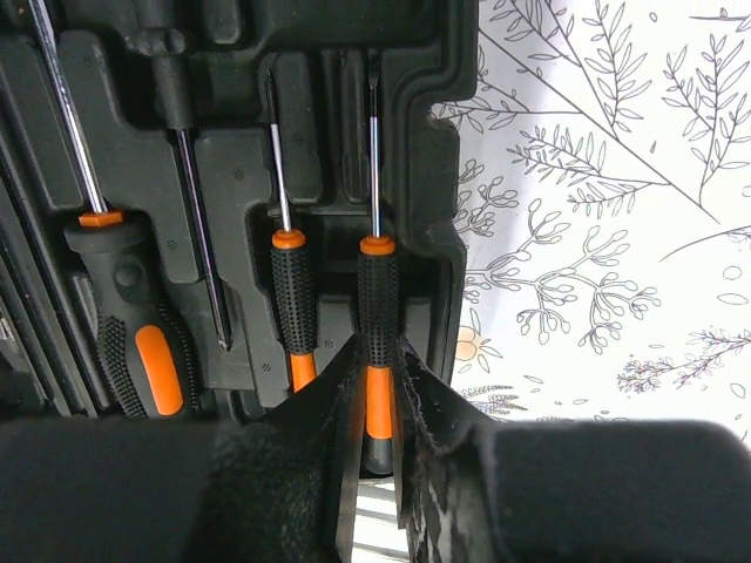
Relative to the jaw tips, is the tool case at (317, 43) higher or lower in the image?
Higher.
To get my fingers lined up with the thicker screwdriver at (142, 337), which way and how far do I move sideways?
8.5 cm left.
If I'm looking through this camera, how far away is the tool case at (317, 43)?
13.4 cm.
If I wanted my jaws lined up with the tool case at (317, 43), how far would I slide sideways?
1.8 cm left.
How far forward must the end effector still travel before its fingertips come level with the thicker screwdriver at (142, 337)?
0.9 cm.
